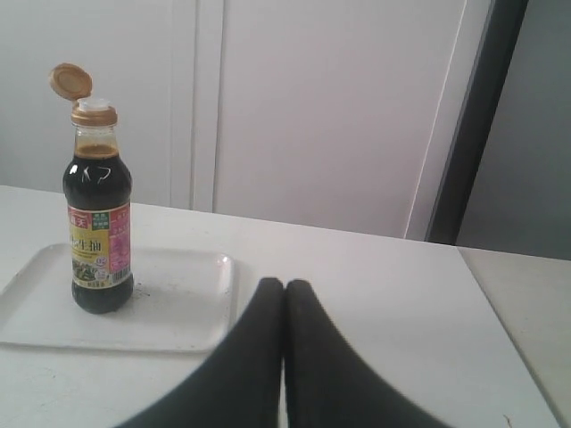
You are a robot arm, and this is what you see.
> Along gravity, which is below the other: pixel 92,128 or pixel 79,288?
Pixel 79,288.
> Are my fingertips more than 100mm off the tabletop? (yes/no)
Yes.
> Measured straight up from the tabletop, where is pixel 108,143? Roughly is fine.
197mm.
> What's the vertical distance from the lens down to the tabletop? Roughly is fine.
343mm.
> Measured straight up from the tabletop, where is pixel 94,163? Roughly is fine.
179mm.
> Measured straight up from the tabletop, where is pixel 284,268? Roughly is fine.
0mm.
